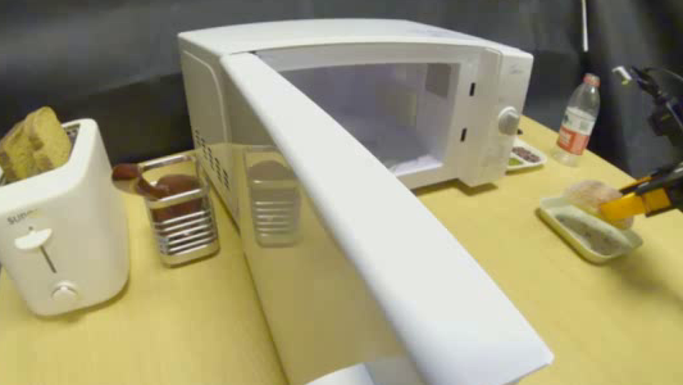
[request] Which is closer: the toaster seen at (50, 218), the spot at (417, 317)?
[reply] the spot at (417, 317)
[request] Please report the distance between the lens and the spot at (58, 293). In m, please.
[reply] approximately 0.336 m
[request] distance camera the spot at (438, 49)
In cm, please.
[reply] approximately 48.0 cm
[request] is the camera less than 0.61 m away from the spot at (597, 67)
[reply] no
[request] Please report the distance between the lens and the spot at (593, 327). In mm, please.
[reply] approximately 413 mm
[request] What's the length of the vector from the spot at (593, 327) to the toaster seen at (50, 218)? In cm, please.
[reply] approximately 61.0 cm
